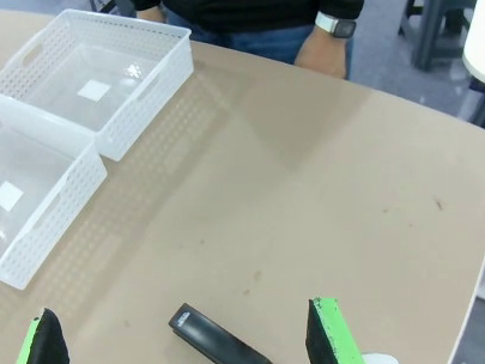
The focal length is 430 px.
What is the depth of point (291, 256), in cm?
46.6
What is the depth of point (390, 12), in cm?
197.6
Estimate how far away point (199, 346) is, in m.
0.40
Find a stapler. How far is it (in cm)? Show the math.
Location: (222, 349)
Edge pixels: (214, 363), (234, 336)
Span in pixels = √((234 − 214)² + (363 − 336)²) = 34 px
True span ≈ 3.2 cm
Distance from the camera = focal length × true span / span in pixels = 430 × 3.2 / 34 = 40.5 cm
